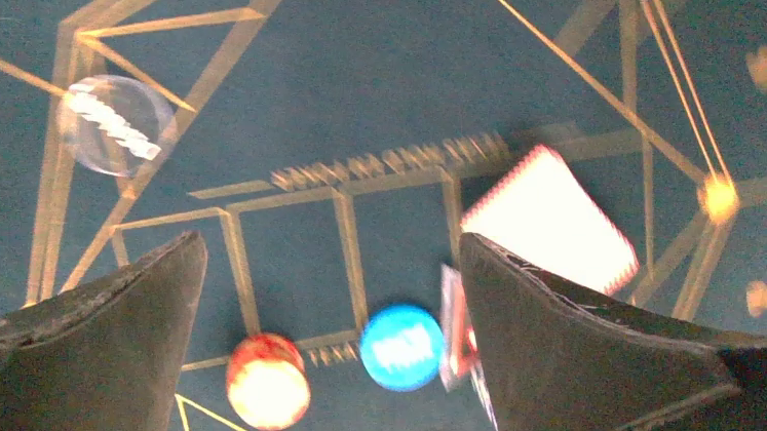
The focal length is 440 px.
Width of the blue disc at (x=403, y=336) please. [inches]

2.0 in, roughly.

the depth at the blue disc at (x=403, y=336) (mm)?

That's 260 mm.

